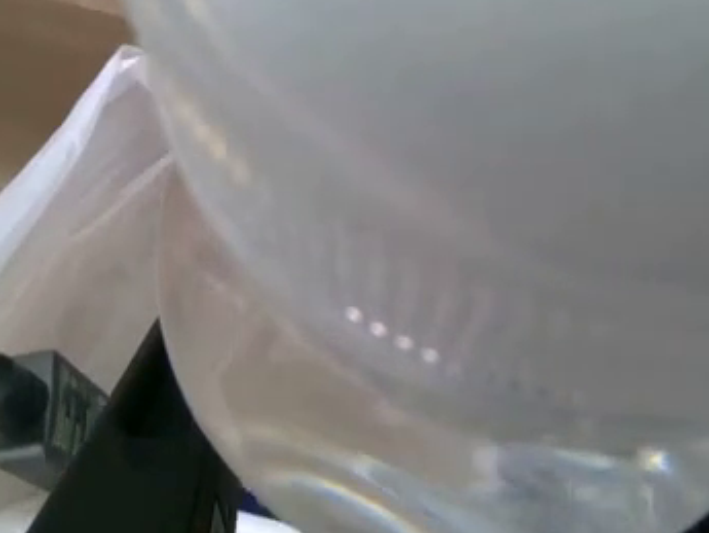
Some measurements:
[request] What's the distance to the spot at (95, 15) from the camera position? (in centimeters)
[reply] Approx. 72.4 centimeters.
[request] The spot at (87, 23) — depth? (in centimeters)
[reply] Approx. 71.9 centimeters.
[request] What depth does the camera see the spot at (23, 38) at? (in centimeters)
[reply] Approx. 71.4 centimeters.
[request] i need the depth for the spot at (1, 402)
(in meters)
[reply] Approx. 0.349 meters.
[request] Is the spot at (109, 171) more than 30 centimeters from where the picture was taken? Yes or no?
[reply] Yes.
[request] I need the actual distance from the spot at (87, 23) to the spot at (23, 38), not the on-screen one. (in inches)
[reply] Approx. 2.7 inches.
